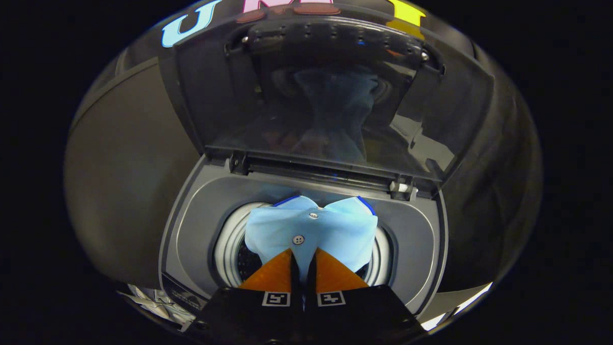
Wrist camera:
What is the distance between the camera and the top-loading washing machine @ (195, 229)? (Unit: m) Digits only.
0.173
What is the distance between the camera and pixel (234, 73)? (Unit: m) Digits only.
0.120
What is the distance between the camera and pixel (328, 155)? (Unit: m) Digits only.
0.183
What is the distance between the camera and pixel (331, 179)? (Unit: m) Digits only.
0.201
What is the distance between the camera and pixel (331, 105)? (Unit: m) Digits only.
0.136
